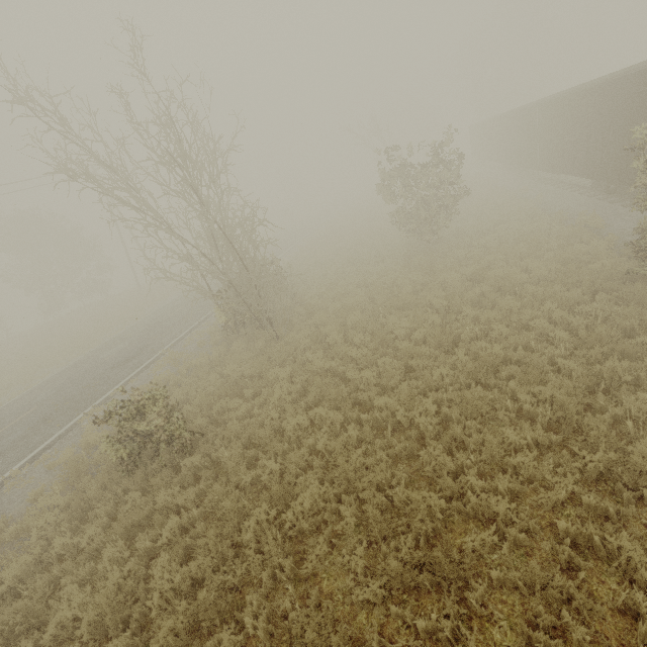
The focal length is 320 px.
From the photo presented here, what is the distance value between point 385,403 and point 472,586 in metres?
4.06

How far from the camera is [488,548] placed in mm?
4719

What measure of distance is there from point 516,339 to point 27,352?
3227cm

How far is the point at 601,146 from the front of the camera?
1347 cm

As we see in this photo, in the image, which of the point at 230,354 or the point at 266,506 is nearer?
the point at 266,506

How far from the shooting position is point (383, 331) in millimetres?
11180

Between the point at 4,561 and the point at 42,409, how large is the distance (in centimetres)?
841

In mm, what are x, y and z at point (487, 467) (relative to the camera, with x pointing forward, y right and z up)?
(5809, 2950, -2587)

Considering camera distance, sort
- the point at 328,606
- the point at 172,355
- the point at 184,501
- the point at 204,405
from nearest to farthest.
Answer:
the point at 328,606 < the point at 184,501 < the point at 204,405 < the point at 172,355

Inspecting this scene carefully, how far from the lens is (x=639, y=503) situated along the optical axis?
473 centimetres

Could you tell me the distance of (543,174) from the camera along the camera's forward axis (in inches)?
966

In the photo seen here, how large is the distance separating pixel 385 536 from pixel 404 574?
3.11 feet

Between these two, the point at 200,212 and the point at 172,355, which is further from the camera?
the point at 172,355

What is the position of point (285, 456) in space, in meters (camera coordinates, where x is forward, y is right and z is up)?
(7.50, -0.88, -3.08)

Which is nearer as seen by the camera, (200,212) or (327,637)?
(327,637)

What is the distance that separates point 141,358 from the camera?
51.4 feet

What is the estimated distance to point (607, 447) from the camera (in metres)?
5.15

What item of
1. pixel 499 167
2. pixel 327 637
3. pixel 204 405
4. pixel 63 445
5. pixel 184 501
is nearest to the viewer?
pixel 327 637

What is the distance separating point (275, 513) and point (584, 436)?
580 cm

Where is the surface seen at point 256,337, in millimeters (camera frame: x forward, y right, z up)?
(13172, -2737, -556)

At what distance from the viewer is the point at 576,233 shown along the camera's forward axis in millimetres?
13094
